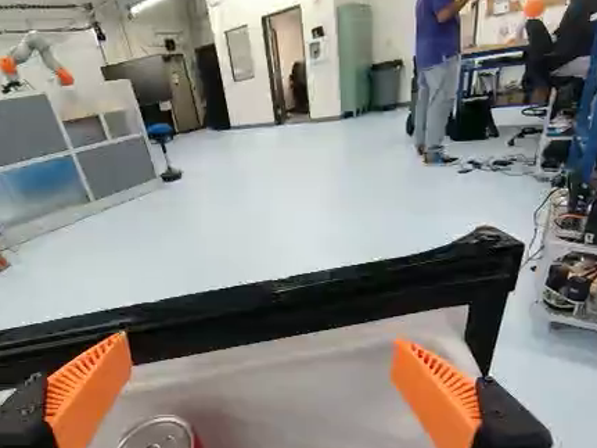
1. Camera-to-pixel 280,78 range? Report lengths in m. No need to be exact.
7.4m.
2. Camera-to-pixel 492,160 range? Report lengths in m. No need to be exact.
3.2m.
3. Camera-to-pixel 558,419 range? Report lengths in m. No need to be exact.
0.9m.
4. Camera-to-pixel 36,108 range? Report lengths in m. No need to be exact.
3.0m.
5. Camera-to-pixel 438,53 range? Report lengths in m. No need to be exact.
3.1m.
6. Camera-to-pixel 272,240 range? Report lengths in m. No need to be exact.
2.3m.
